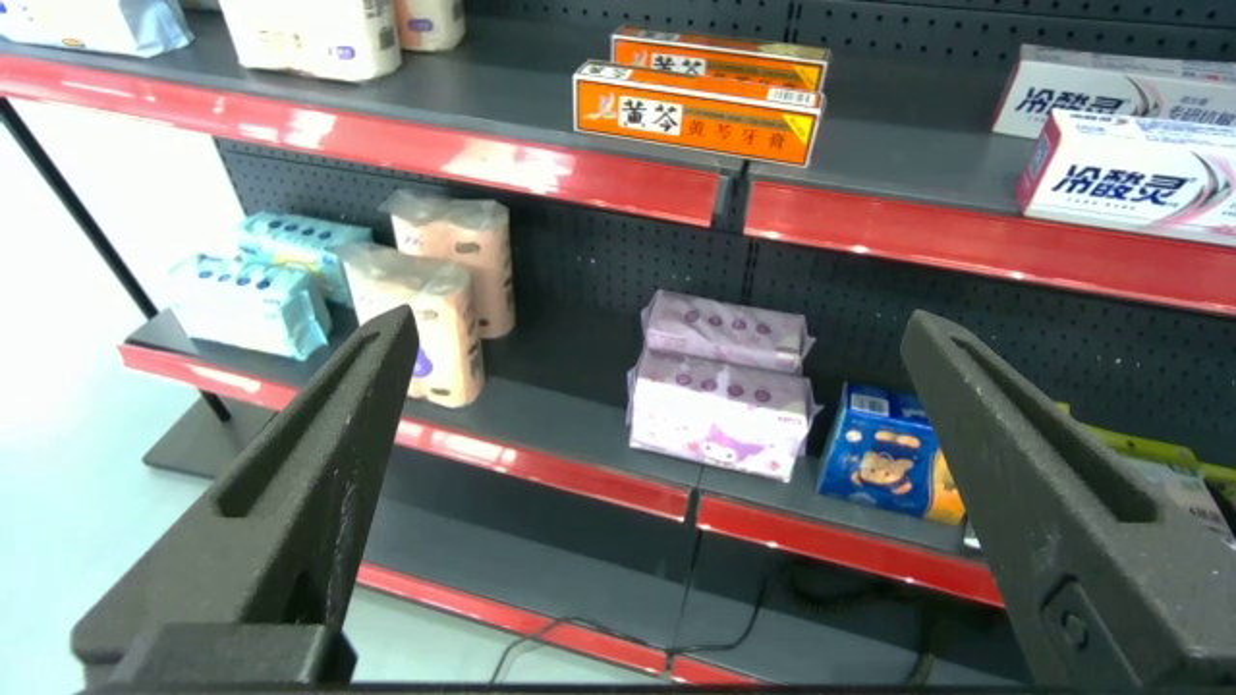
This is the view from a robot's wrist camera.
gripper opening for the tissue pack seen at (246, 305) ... 106 mm
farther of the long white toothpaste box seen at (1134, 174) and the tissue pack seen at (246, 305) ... the tissue pack
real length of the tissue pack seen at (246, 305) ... 198 mm
